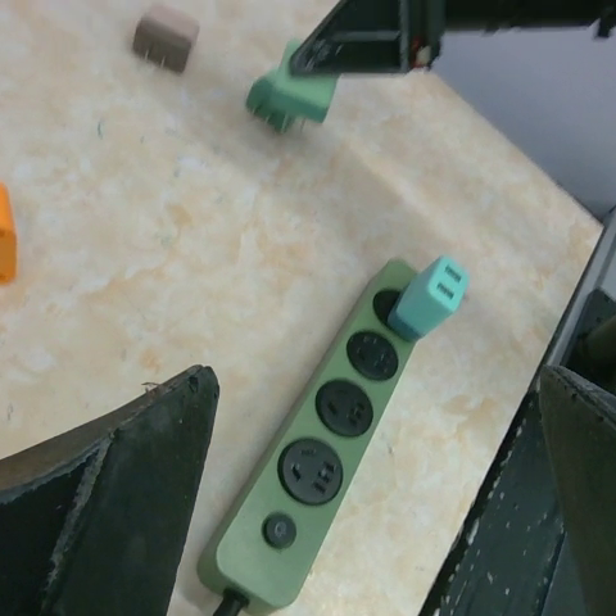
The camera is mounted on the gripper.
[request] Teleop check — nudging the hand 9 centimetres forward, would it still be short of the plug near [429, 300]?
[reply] yes
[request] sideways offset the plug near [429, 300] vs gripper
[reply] right 3.2 centimetres
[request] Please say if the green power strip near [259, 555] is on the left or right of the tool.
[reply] left
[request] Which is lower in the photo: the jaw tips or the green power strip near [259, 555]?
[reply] the green power strip near [259, 555]
